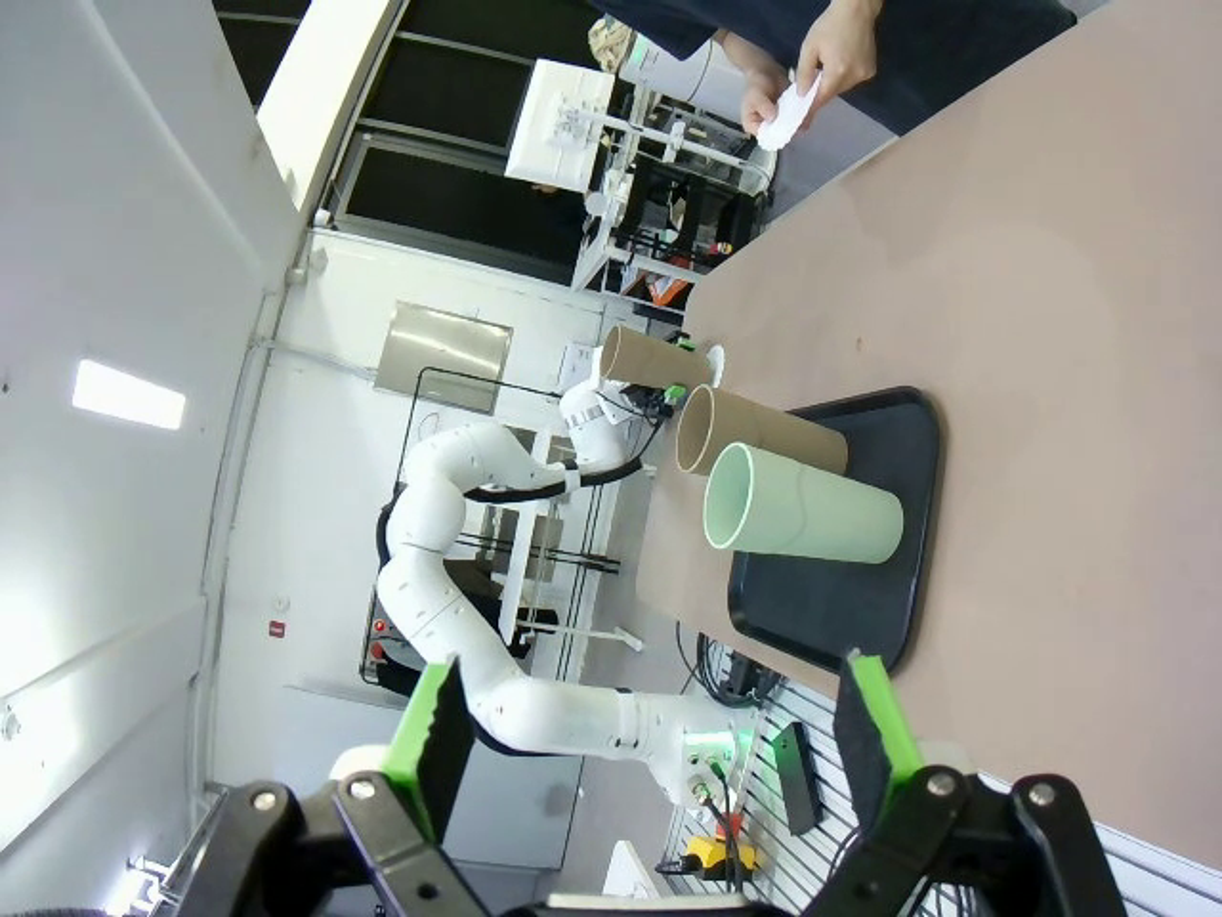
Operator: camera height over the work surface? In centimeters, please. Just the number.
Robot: 39.5
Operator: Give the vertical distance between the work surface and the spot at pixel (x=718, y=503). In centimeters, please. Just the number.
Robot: 15.6
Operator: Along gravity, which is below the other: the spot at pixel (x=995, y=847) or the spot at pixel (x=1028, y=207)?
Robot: spot at pixel (x=1028, y=207)
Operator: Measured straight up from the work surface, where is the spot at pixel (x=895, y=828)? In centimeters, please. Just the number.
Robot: 32.7
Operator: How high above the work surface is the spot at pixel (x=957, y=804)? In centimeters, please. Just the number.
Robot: 31.5
